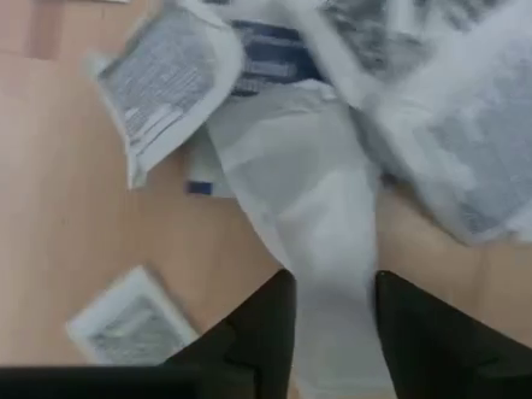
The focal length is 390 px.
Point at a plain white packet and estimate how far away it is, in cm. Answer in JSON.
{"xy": [302, 174], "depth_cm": 9.5}
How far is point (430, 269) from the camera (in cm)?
10.8
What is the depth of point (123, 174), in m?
0.111
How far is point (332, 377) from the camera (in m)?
0.108
